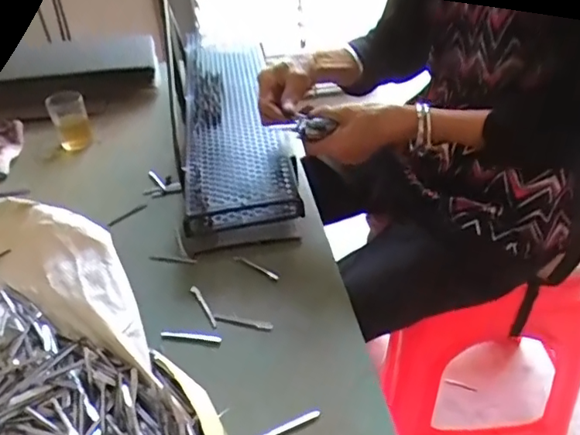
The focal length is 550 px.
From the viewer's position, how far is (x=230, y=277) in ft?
2.179

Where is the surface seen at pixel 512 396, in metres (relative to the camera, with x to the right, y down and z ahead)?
(0.520, 0.420, 1.283)

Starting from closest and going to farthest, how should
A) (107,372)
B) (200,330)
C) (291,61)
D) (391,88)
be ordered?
(107,372) < (200,330) < (291,61) < (391,88)

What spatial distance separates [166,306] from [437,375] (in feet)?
1.707

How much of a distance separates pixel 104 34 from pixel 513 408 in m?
1.392

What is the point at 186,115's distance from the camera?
2.896 feet

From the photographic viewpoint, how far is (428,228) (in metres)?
0.761

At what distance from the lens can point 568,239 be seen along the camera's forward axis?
2.450ft

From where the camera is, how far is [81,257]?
64.3 centimetres

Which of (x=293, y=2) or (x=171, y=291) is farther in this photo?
(x=293, y=2)

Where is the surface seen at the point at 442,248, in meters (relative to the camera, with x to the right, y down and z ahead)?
(0.215, 0.043, 0.774)

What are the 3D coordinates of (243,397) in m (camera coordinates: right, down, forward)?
(-0.046, 0.178, 0.542)

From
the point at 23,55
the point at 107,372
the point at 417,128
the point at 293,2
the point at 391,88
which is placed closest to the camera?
the point at 107,372

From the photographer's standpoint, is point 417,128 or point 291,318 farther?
point 417,128

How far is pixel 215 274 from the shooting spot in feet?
2.194

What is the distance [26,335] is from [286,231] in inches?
12.73

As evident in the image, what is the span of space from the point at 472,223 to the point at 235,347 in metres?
0.363

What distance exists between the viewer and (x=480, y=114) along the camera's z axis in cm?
69.8

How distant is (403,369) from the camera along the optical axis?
90.6cm

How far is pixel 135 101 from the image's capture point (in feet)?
3.774

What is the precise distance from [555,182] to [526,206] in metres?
0.047

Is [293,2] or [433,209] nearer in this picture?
[433,209]

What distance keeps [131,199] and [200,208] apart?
216 millimetres
